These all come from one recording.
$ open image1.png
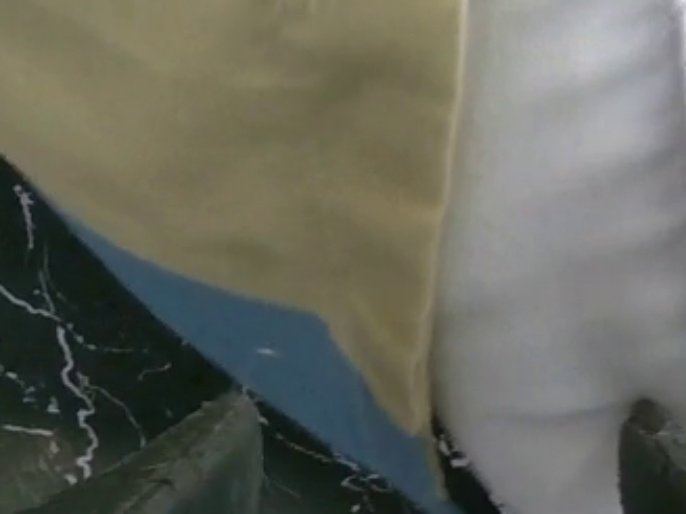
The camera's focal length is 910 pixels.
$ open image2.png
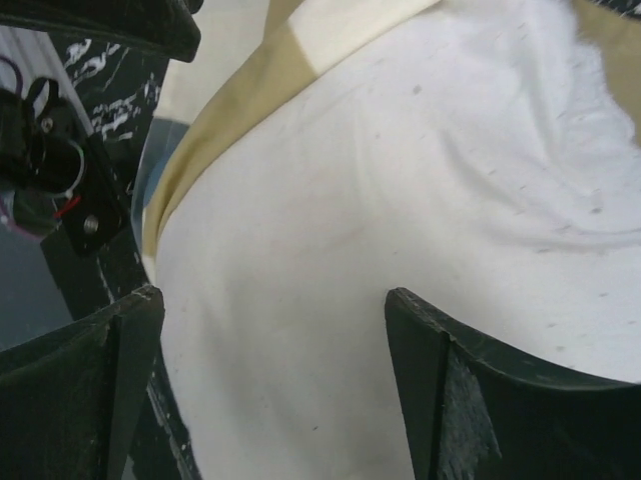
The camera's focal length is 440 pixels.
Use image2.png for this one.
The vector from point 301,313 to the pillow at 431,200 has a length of 65mm.
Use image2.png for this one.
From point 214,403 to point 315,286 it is 70mm.
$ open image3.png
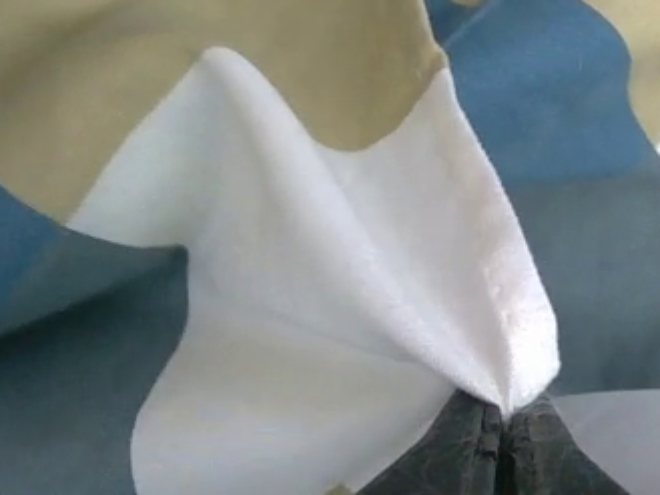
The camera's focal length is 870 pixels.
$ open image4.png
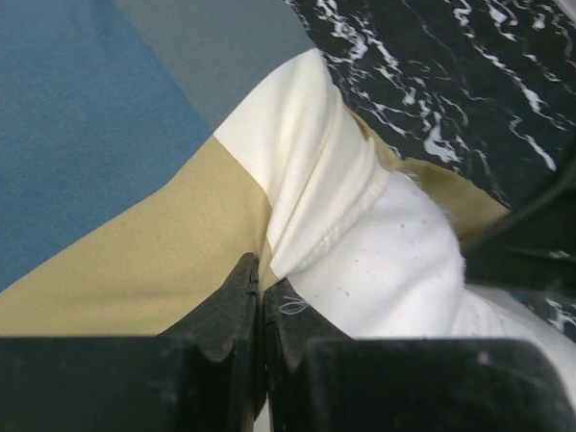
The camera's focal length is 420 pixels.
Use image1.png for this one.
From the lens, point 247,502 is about 144mm away.
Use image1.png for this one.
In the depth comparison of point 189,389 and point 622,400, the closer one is point 622,400.
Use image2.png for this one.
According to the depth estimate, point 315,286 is 171mm from the camera.
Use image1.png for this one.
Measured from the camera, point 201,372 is 382mm away.
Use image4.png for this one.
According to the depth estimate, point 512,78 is 468mm from the camera.
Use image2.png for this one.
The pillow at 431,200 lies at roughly 156mm from the camera.
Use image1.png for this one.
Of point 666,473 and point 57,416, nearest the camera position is point 666,473.
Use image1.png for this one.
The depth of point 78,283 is 384mm.
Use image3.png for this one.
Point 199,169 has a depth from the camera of 210mm.
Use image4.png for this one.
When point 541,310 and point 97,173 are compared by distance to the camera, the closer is point 97,173.
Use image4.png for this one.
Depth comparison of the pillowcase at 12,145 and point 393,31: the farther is point 393,31.
